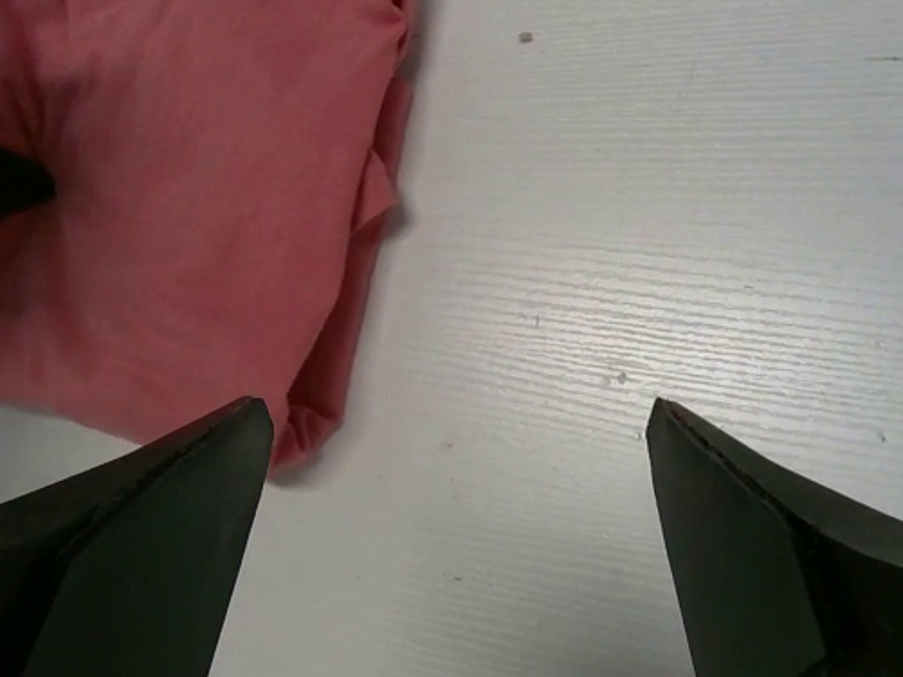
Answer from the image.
the cloth located at (211, 112) observed depth: 33 centimetres
L/R of the cloth located at (211, 112) w.r.t. gripper: left
